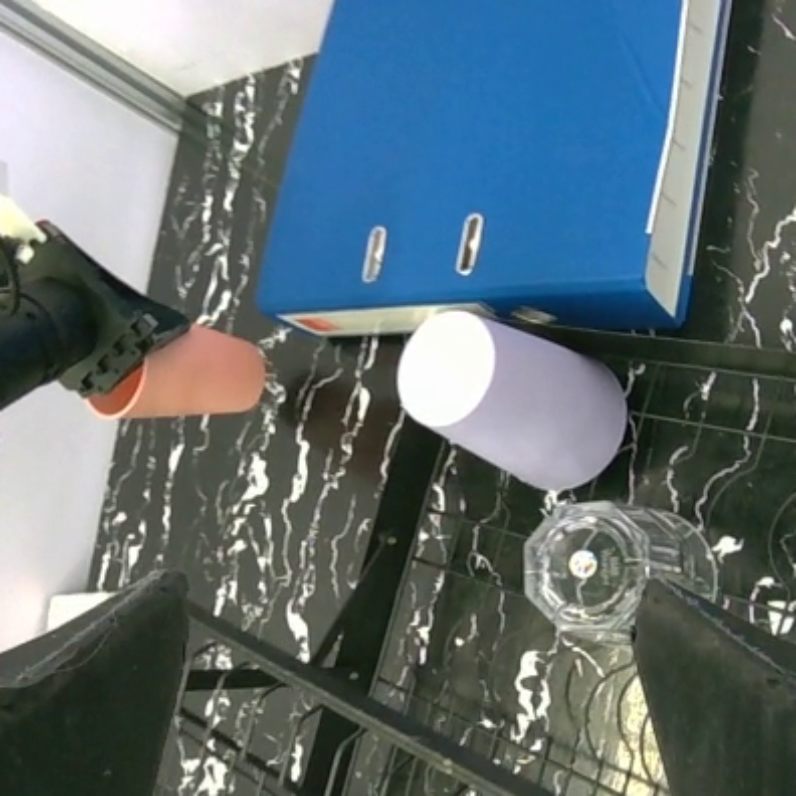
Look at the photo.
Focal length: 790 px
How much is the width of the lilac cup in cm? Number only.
7.0
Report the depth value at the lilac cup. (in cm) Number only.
39.5
